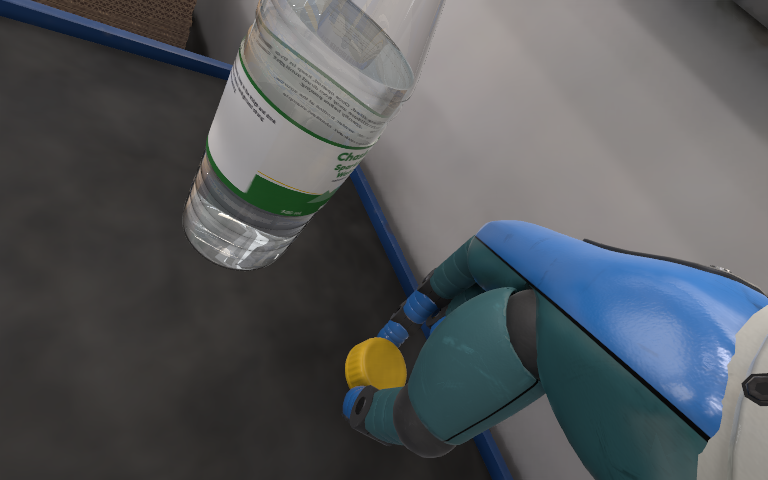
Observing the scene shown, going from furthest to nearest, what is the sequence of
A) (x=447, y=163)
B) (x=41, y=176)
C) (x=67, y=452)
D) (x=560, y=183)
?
(x=447, y=163) > (x=560, y=183) > (x=41, y=176) > (x=67, y=452)

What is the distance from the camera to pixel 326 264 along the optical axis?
0.237 meters

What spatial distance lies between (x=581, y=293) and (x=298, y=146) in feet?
0.338

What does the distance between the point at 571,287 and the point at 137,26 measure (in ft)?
1.897

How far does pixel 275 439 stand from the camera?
15.9 cm

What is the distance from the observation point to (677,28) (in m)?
0.162

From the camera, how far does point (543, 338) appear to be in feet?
0.226

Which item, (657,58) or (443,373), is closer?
(443,373)

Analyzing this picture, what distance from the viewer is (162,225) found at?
180mm

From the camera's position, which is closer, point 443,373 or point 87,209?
point 443,373

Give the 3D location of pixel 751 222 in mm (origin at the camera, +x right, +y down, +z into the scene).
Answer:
(168, -8, 148)

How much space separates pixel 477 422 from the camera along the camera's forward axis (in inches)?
3.34

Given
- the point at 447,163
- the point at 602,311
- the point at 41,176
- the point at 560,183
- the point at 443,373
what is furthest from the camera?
the point at 447,163

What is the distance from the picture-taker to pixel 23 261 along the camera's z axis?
0.138m

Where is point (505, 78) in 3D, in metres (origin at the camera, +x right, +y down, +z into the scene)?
(0.084, -0.111, 0.223)

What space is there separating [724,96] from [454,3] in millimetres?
181

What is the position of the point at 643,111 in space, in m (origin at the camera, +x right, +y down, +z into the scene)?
(0.138, -0.069, 0.173)

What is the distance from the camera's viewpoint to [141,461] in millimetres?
127

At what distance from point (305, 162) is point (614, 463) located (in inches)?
4.83

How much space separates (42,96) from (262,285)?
15.7 centimetres

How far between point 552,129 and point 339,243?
167 mm

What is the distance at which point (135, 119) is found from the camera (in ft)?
0.673
